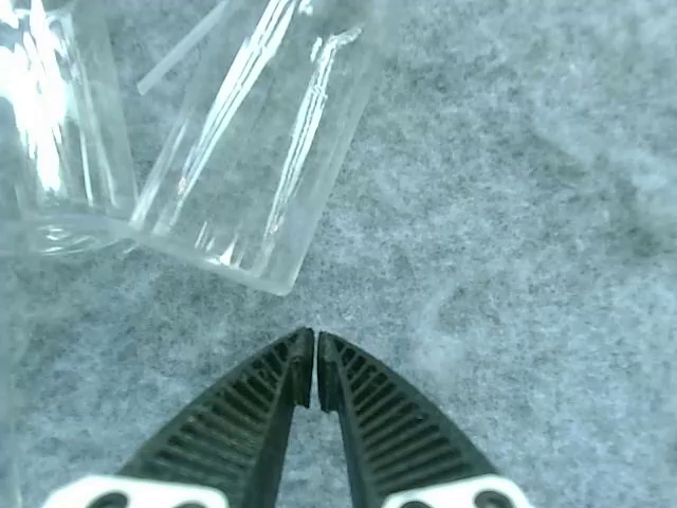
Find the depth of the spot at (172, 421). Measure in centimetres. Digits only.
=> 9.0
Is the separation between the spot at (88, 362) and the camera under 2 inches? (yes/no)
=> no
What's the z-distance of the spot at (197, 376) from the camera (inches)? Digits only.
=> 5.4
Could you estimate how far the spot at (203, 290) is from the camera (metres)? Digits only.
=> 0.139
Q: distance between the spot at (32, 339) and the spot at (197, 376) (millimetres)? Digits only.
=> 50
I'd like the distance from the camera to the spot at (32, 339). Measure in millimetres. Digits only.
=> 139
